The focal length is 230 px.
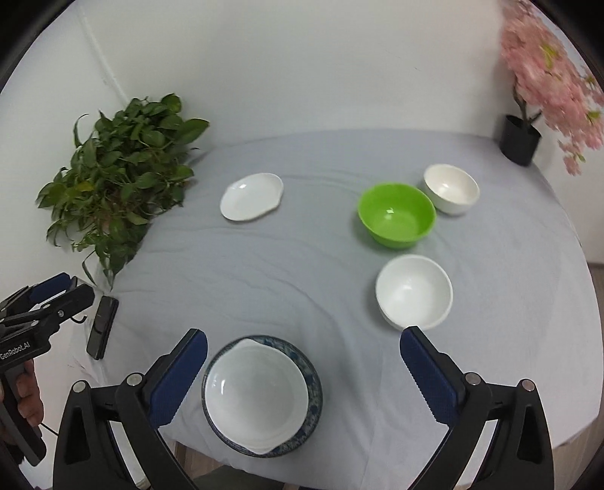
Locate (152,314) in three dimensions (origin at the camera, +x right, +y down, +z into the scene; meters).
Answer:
(-0.277, 0.098, 0.351)

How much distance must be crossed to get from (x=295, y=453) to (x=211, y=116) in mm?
848

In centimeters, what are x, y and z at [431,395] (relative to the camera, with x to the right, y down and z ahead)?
(4.7, 5.0, 6.6)

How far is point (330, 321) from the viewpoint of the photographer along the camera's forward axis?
284 millimetres

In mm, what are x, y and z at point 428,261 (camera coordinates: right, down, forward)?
(165, 1, 281)

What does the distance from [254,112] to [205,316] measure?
1.945 feet

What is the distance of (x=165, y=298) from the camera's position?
0.364 meters

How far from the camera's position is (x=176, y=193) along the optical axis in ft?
1.798

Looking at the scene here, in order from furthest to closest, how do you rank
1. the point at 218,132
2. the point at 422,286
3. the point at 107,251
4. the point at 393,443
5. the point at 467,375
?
the point at 218,132
the point at 107,251
the point at 422,286
the point at 393,443
the point at 467,375

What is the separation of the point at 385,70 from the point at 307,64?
0.669ft

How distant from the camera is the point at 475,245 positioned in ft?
0.929

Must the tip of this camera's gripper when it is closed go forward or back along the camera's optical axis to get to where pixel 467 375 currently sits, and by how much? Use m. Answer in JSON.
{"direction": "back", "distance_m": 0.070}

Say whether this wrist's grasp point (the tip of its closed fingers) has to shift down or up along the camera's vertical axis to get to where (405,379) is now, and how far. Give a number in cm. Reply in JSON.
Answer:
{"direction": "down", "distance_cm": 9.8}

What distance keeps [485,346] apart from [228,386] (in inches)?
12.69

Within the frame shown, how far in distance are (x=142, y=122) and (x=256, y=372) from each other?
739 mm

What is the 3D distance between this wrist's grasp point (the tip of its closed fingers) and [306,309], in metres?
0.174

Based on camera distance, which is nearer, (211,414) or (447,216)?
(211,414)

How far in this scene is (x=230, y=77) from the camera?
0.495 metres

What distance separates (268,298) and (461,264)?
279 mm

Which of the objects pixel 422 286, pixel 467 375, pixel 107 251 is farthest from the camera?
pixel 107 251

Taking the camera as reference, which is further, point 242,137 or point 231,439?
point 242,137

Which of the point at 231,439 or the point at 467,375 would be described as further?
the point at 231,439

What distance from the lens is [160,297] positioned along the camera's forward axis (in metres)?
0.369

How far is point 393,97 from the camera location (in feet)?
1.592

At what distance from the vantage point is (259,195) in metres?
0.458

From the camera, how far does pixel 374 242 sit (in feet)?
1.108

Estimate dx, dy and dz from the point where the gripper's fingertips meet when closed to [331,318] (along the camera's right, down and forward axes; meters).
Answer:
(0.032, 0.036, 0.157)
